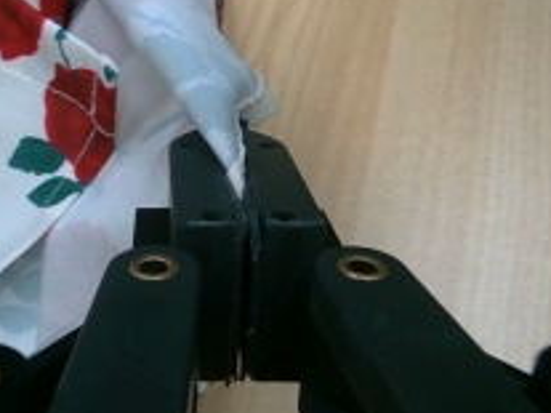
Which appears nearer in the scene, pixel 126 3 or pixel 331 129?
pixel 126 3

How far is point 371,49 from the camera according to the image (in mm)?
189

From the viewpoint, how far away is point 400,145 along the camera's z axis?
17.4 cm

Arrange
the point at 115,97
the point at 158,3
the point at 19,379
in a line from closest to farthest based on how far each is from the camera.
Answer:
the point at 19,379 → the point at 158,3 → the point at 115,97

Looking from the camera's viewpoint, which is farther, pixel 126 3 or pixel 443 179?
pixel 443 179

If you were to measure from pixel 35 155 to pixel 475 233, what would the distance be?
12.9 cm

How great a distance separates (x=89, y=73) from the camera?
6.77 inches

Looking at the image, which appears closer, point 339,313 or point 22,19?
point 339,313

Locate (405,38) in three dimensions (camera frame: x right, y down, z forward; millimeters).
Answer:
(41, -54, 191)

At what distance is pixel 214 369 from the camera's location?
87 mm

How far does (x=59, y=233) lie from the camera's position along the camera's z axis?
15.8cm

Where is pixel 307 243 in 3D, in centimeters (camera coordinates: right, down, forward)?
(0.4, 0.5, 8.5)

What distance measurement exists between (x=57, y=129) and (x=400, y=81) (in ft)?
0.354

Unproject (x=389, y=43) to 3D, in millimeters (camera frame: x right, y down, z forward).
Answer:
(35, -52, 190)

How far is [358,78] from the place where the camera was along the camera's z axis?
0.184 meters

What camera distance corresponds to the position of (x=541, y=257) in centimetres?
15.9

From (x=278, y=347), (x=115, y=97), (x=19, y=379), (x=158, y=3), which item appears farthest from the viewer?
(x=115, y=97)

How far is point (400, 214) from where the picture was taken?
0.539ft

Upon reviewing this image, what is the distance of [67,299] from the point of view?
14.7 cm

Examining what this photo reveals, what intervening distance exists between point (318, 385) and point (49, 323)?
9.0cm

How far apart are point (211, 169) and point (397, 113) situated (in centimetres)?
9.3

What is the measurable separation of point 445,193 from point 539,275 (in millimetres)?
30

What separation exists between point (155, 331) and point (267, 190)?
35 millimetres
